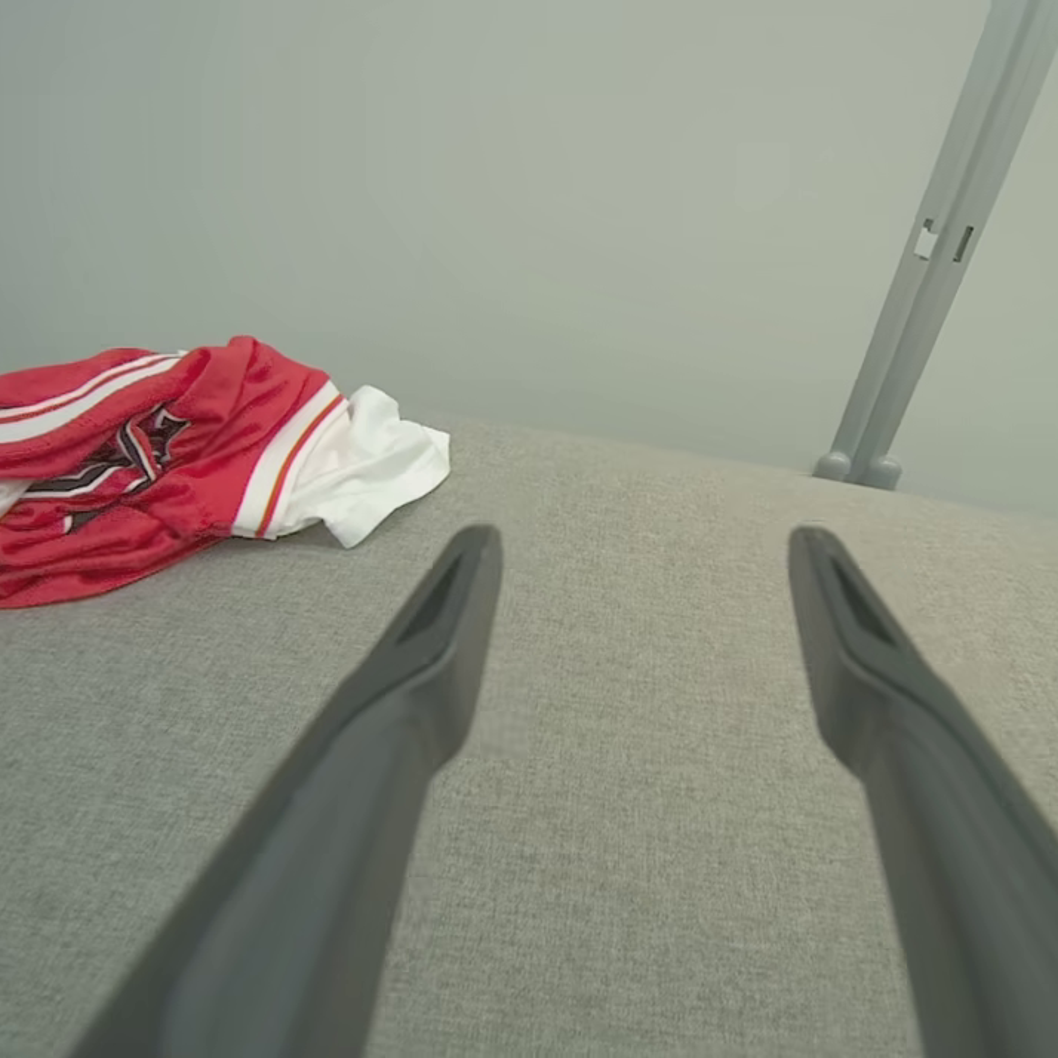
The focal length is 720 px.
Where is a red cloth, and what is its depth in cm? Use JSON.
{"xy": [151, 439], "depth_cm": 29.3}
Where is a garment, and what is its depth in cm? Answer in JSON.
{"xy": [25, 491], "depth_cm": 27.1}
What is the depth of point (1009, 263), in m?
0.683
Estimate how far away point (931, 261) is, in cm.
68.2
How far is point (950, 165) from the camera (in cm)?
63.6
